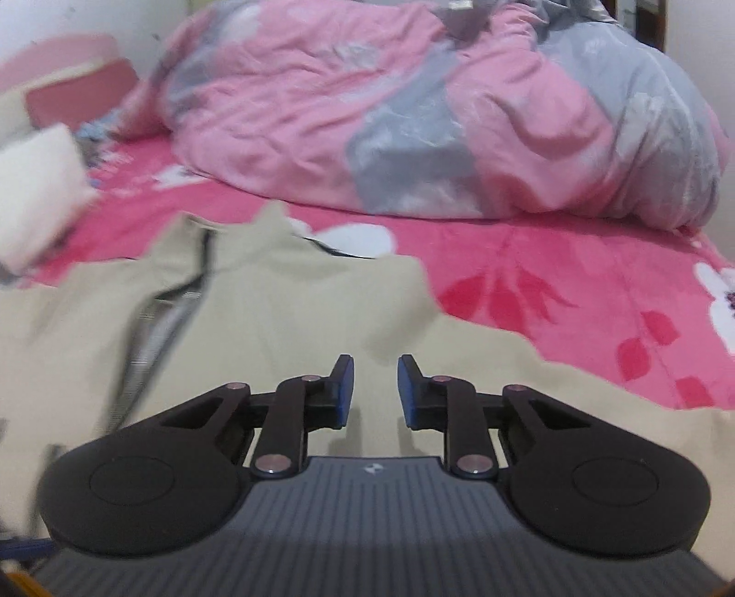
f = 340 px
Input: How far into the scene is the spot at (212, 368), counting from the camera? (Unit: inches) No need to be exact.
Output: About 9 inches
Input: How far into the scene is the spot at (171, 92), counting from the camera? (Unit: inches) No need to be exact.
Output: About 26 inches
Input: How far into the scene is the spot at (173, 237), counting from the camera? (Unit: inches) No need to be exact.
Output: About 13 inches
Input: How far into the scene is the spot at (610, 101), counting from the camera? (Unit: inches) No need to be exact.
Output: About 12 inches
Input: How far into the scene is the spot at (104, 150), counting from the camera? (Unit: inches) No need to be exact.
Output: About 32 inches
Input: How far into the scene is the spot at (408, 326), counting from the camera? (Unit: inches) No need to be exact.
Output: About 10 inches
